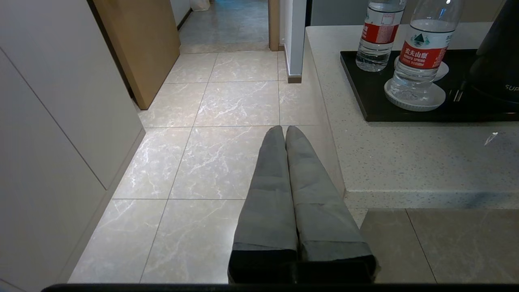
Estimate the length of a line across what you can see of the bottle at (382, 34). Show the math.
Real size ≈ 6.1 cm
Edges: (362, 30), (394, 37)
Apparent size = √((394 - 362)² + (37 - 30)²) = 33 px
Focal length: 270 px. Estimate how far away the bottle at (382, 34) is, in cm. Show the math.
Distance from the camera = focal length · real size / apparent size = 270 · 6.1 / 33 = 49.9 cm
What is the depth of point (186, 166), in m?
1.59
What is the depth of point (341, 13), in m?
1.76
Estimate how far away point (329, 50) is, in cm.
65.9
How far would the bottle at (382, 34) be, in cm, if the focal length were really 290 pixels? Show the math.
Distance from the camera = focal length · real size / apparent size = 290 · 6.1 / 33 = 53.6 cm
